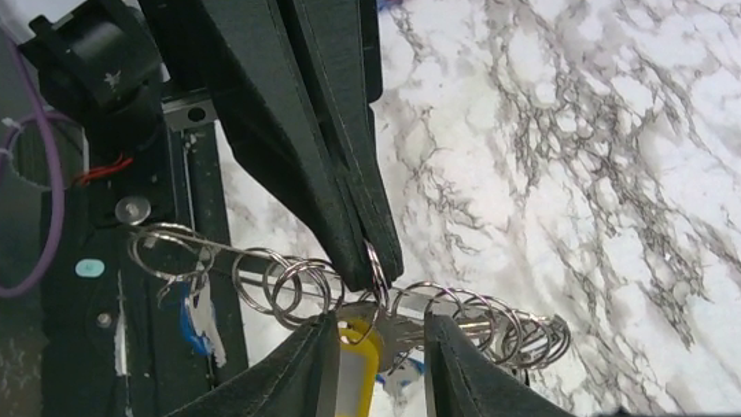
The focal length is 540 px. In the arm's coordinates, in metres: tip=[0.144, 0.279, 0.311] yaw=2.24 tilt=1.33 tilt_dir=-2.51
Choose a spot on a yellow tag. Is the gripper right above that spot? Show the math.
Yellow tag: at (358, 366)
Where the gripper would land: (374, 353)
Error right in the picture ~ -0.005 m
Error up in the picture ~ -0.003 m
Picture right, in the arm's axes = (cos(yaw), sin(yaw)) = (cos(2.24), sin(2.24)) = (-0.620, 0.784)
Picture up, in the arm's axes = (-sin(yaw), cos(yaw)) = (-0.784, -0.620)
Move = error right * picture right + error up * picture up = -0.005 * (-0.620, 0.784) + (-0.003) * (-0.784, -0.620) = (0.005, -0.002) m
Target = tip + move = (0.144, 0.279) + (0.005, -0.002) = (0.149, 0.277) m
Distance to move = sqrt(0.005**2 + (-0.002)**2) = 0.005 m
Lined up (within 0.02 m)? 0.005 < 0.02, so yes
